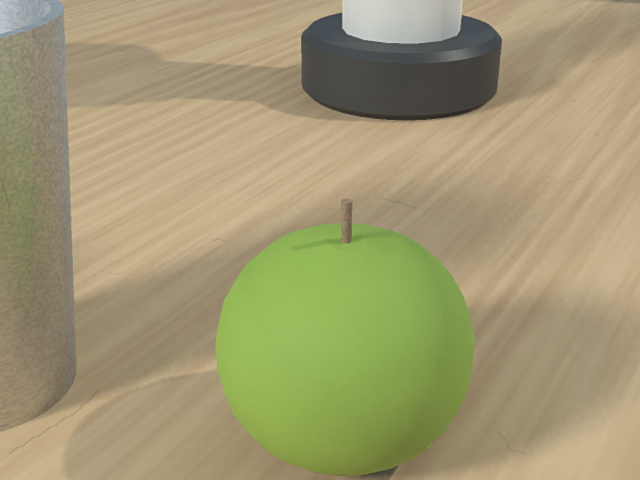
**Question:** Give the depth of the spot at [508, 153] relative to the camera.
1) 77cm
2) 40cm
**Answer:** 2

**Question:** distance camera the spot at [74, 16]
1) 120cm
2) 65cm
3) 35cm
4) 220cm
**Answer:** 2

**Question:** Which of the spot at [3, 271] or the spot at [115, 164] is the shorter distance from the camera?
1) the spot at [3, 271]
2) the spot at [115, 164]
**Answer:** 1

**Question:** Given 50cm, is the spot at [66, 182] nearer the camera than that?
1) Yes
2) No
**Answer:** 1

**Question:** the spot at [442, 77] further than 30cm from cam
1) Yes
2) No
**Answer:** 1

**Question:** Quick one: depth of the spot at [146, 455]?
1) 41cm
2) 21cm
**Answer:** 2

